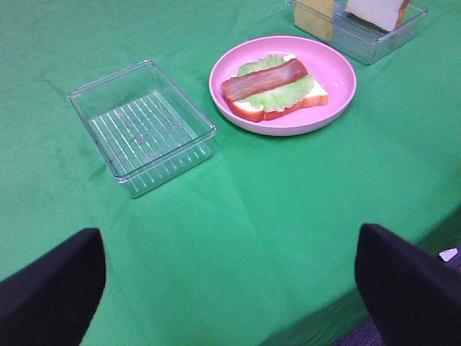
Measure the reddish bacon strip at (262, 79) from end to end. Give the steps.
True span ≈ 12.5 cm
Opposite edges: (223, 92), (303, 66)
Span in the image = sqrt((303 - 223)^2 + (92 - 66)^2) = 84 px
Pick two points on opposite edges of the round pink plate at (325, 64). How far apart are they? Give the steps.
True span ≈ 20.8 cm
Opposite edges: (209, 85), (356, 85)
Span in the image = 356 - 209 = 147 px
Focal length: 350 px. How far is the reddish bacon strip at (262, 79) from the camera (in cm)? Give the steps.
Distance from the camera = focal length * true span / span in the image = 350 * 12.5 / 84 = 52.1 cm
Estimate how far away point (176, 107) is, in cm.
52.7
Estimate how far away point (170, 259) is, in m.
0.383
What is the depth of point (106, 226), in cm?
41.4
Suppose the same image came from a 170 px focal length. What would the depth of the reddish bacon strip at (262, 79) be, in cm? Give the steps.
Distance from the camera = focal length * true span / span in the image = 170 * 12.5 / 84 = 25.3 cm
